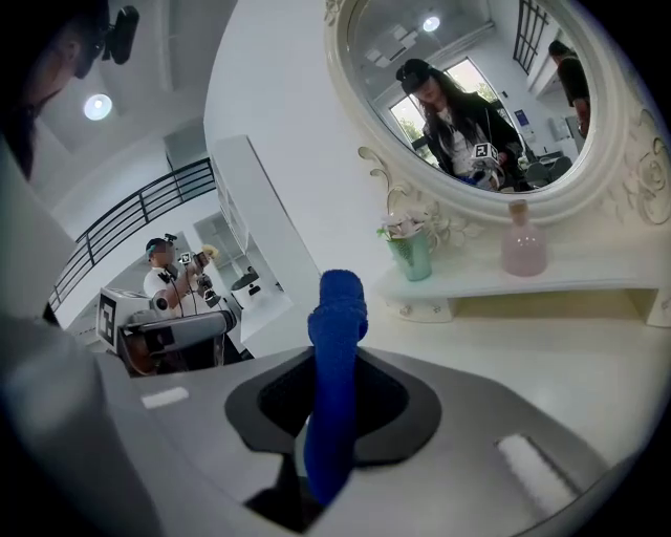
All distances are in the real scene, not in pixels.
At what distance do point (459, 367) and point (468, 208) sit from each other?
275 mm

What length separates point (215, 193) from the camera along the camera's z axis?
7.720 ft

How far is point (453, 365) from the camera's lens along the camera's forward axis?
0.198 metres

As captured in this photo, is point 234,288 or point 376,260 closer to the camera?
point 376,260

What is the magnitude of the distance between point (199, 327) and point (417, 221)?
1.188 ft

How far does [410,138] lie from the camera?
10.08 inches

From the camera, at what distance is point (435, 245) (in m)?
0.323

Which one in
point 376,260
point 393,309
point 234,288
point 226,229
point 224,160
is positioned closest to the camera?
point 393,309

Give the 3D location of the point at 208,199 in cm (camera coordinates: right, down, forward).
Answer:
(-230.7, -123.5, 228.8)

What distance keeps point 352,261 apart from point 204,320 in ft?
1.973

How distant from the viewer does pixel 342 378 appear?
0.077 metres

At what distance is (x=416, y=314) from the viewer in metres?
0.314

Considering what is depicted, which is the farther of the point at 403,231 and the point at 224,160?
the point at 224,160

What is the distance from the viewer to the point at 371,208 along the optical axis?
46.7 centimetres

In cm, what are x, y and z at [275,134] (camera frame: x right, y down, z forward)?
(-28.5, -63.0, 59.3)

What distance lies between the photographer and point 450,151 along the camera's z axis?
22.2 centimetres

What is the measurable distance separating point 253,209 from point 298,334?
0.781 meters

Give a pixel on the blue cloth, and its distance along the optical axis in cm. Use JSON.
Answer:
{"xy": [336, 358], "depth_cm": 8.0}
